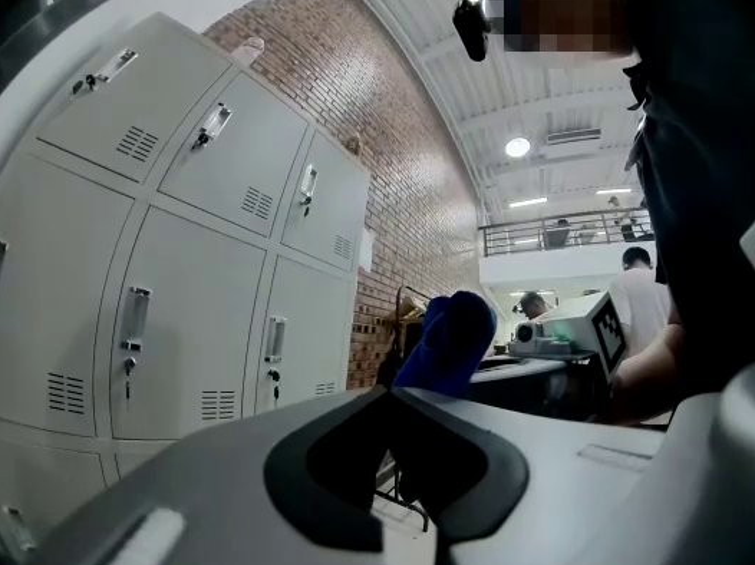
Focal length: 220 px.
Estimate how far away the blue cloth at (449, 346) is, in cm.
11.7
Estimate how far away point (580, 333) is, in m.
0.137
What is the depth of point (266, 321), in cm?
45.2
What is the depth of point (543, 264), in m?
3.971
